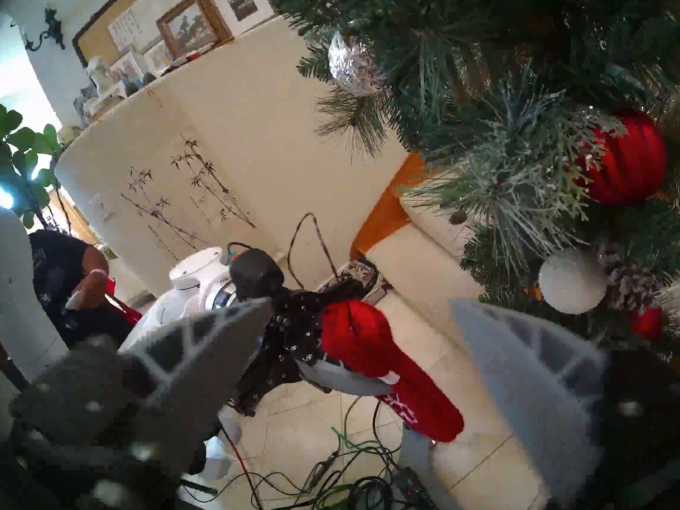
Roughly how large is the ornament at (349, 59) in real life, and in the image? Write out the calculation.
Real span ≈ 6.6 cm
Edge pixels: (337, 32), (366, 95)
Span in pixels = √((366 - 337)² + (95 - 32)²) = 69 px
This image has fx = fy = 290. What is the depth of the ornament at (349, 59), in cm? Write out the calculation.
Distance from the camera = focal length × real span / span in pixels = 290 × 6.6 / 69 = 27.7 cm
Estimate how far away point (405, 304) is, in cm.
155.2
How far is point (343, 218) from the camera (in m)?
1.761
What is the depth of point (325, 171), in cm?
162.4
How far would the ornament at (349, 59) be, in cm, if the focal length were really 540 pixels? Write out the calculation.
Distance from the camera = focal length × real span / span in pixels = 540 × 6.6 / 69 = 51.7 cm
